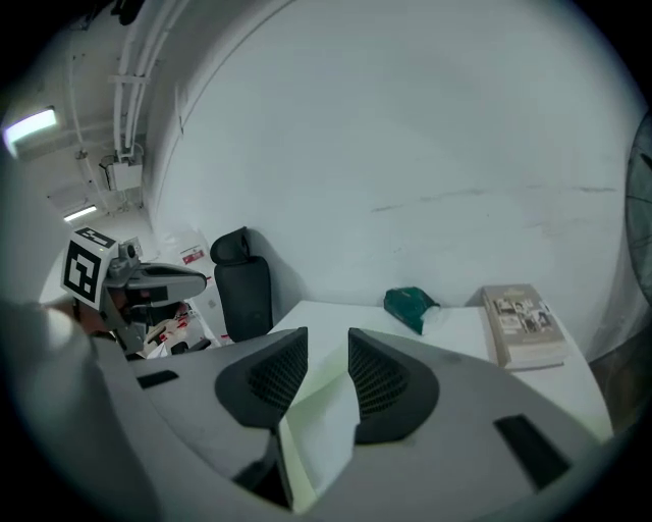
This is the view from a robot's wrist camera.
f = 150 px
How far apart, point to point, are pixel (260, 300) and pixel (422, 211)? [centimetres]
73 cm
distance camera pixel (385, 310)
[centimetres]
48 cm
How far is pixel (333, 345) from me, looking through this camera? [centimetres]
41 cm
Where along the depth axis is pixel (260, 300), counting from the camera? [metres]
0.68 m
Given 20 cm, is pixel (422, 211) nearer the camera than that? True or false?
false
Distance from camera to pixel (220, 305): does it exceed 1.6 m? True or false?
false
